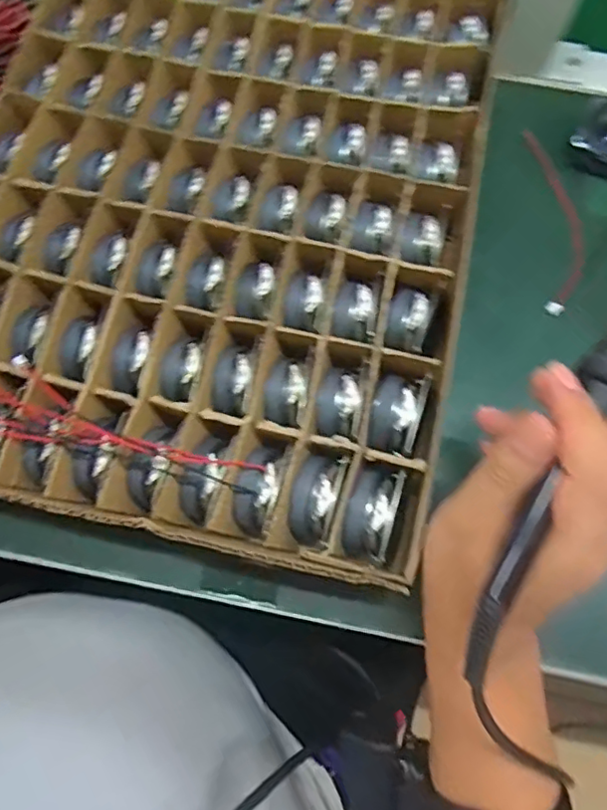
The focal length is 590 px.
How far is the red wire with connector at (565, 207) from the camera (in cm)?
40.3
